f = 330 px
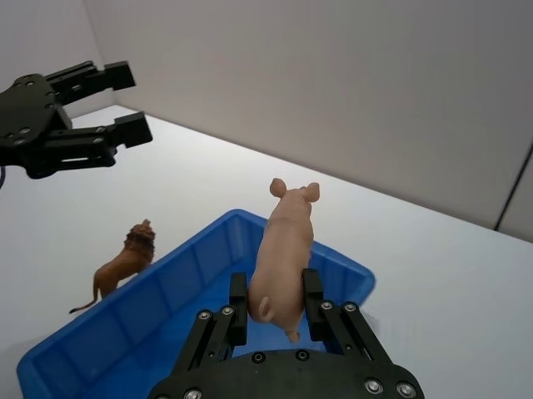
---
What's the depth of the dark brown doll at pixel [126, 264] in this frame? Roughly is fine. 14 in
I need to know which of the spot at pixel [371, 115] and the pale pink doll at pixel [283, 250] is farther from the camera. The spot at pixel [371, 115]
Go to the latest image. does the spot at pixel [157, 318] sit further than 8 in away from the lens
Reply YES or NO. YES
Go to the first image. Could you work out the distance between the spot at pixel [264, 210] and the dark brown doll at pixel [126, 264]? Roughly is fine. 8 in
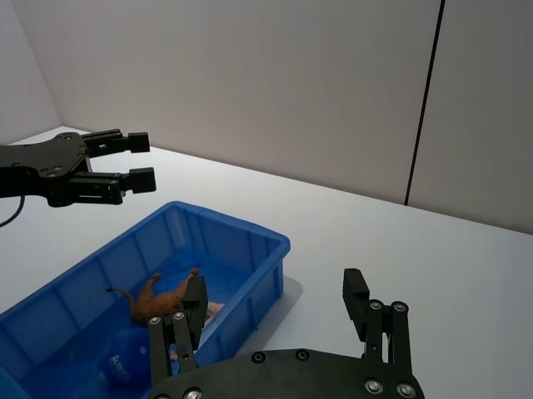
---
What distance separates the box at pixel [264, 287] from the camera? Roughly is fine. 13 in
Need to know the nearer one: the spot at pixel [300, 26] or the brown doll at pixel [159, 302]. The brown doll at pixel [159, 302]
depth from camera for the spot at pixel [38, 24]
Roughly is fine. 30 in
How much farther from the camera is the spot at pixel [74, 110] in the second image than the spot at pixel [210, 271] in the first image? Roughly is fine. 20 in
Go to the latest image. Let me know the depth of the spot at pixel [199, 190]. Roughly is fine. 23 in
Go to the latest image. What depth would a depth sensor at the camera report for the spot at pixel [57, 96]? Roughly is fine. 35 in
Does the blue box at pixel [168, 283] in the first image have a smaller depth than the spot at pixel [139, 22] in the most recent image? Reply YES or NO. YES
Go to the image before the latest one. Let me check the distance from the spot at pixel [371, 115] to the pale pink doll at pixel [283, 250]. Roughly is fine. 14 in
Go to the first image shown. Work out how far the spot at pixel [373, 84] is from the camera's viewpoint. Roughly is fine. 18 in
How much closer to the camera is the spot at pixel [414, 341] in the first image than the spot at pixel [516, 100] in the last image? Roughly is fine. 2 in
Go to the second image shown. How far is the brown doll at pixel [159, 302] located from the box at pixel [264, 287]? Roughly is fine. 5 in
